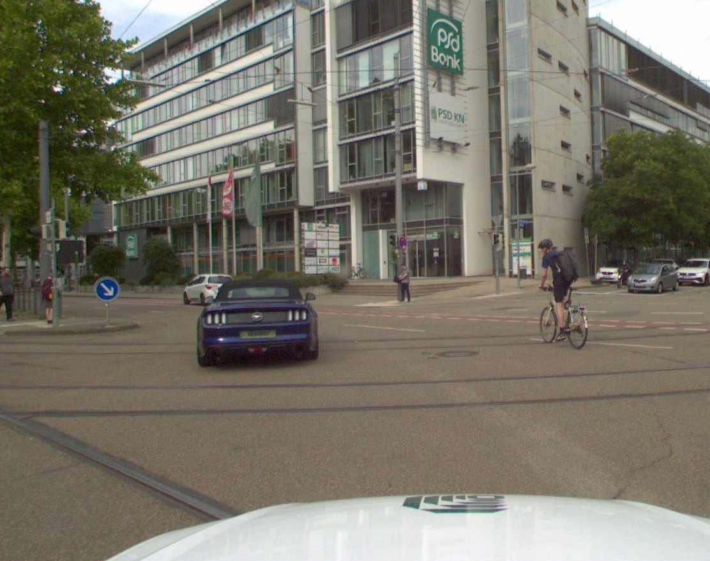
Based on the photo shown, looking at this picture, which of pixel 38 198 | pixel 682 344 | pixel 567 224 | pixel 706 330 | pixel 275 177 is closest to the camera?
pixel 682 344

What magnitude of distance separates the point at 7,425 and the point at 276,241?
49210mm

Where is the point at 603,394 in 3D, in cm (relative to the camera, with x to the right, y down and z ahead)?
(280, 126, 663)

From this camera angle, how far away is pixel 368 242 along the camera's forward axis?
47.1 metres

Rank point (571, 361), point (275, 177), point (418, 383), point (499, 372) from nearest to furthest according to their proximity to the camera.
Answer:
point (418, 383)
point (499, 372)
point (571, 361)
point (275, 177)

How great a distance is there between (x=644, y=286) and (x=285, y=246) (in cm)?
3155

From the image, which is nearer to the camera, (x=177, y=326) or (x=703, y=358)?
(x=703, y=358)

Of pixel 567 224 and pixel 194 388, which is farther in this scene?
pixel 567 224

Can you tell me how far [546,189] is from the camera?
39.3m

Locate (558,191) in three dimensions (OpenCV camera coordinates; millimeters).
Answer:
(14026, -6022, 40525)

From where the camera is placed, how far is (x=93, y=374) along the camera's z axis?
10296 mm

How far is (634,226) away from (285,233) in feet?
95.1

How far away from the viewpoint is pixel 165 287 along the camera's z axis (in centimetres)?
4986

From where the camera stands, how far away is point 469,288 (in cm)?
3490

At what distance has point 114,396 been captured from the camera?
26.9 feet

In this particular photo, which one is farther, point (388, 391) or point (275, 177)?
point (275, 177)

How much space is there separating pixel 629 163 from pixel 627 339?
31131 millimetres

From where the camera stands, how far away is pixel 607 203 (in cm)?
4059

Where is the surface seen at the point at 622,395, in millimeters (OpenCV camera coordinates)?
(2951, 1246, 6464)

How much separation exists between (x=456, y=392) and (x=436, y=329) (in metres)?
7.67

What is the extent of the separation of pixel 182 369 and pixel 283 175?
149ft

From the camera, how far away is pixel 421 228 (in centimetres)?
4283

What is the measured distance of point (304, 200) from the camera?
50.7 m
